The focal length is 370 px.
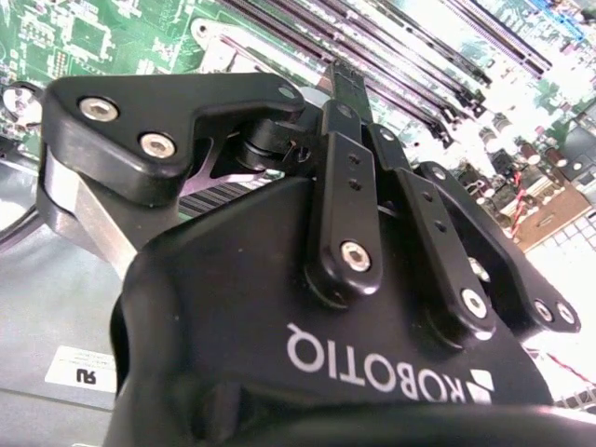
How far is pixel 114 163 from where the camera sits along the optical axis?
6.8 cm

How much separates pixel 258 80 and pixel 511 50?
0.435 feet

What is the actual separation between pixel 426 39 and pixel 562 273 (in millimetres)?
144

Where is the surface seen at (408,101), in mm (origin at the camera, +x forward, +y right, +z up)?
(188, 56, 62)

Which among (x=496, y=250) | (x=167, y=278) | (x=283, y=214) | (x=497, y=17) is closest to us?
(x=167, y=278)

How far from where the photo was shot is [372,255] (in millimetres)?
67

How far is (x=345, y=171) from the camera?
0.276 ft

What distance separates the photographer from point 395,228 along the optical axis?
0.088 meters

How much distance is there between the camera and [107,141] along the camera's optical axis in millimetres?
66

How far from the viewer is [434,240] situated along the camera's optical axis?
7.8cm

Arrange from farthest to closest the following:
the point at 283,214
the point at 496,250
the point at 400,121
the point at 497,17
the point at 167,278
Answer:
the point at 400,121, the point at 497,17, the point at 496,250, the point at 283,214, the point at 167,278

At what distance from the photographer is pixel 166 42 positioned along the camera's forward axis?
172mm

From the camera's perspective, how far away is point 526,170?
212 millimetres

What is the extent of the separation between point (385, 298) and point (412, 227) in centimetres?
2.1

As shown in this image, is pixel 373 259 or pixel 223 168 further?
pixel 223 168

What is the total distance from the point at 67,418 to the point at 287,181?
0.144 meters

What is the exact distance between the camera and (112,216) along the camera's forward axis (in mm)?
69

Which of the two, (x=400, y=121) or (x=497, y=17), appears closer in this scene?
(x=497, y=17)

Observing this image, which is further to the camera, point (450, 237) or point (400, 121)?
point (400, 121)

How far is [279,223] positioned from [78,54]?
167 millimetres

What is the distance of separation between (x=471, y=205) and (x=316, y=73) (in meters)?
0.107

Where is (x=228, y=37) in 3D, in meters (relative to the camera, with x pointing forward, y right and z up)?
(0.167, -0.031, 0.084)

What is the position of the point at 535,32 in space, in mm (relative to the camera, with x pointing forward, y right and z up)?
(168, 109, 87)
